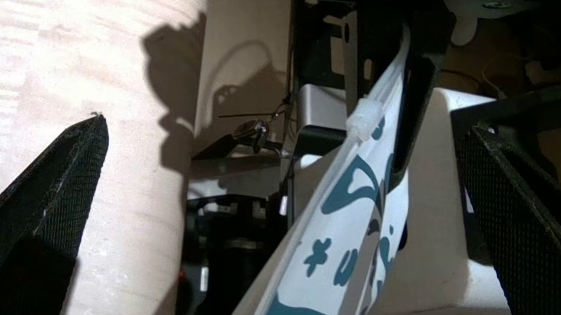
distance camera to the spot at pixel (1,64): 31.1 centimetres
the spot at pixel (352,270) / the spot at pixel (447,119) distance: 17.1 centimetres
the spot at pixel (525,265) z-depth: 9.3 centimetres
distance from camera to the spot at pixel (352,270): 15.3 centimetres
